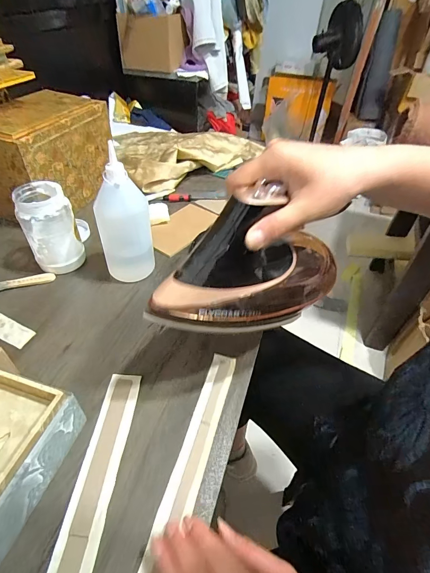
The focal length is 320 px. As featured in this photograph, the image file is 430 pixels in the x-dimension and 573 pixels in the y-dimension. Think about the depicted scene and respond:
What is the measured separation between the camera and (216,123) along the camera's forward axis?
5.058ft

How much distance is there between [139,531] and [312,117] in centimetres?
273.8

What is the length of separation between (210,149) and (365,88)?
7.082ft

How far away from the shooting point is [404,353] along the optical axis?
1.283 meters

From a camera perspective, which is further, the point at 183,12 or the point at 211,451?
the point at 183,12

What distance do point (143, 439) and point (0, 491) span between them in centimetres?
13.7

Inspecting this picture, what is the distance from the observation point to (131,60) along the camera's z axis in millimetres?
1182

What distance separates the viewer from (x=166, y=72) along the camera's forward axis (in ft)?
4.123

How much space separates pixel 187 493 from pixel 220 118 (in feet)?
5.190

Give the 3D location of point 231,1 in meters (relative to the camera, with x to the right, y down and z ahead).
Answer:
(0.060, -1.102, 1.346)

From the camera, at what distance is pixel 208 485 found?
0.980 ft

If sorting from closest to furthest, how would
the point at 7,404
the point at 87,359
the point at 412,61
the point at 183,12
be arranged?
1. the point at 7,404
2. the point at 87,359
3. the point at 183,12
4. the point at 412,61

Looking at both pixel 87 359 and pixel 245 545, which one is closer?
pixel 245 545

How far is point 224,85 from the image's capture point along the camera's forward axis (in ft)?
4.344

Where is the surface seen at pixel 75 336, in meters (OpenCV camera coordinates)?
(-0.196, 0.072, 0.432)

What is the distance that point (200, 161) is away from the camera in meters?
0.772

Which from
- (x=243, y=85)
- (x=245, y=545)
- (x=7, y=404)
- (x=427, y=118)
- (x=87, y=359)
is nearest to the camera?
(x=245, y=545)

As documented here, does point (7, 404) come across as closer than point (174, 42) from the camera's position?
Yes

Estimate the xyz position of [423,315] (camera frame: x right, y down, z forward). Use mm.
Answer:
(731, 111, 1162)

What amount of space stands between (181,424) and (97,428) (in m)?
0.093

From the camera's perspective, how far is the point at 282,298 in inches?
13.20

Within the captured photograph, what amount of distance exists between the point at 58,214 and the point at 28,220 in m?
0.041

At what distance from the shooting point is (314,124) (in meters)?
2.528
